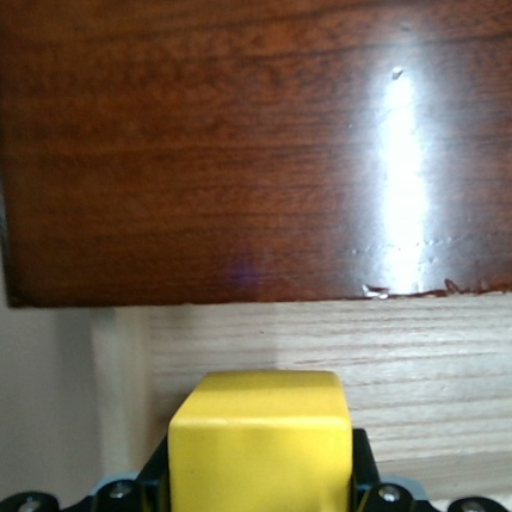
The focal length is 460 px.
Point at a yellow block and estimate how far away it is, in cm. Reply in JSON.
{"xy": [259, 440], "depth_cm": 12.4}
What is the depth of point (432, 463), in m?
0.239
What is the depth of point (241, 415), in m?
0.127
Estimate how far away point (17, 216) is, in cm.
13.5
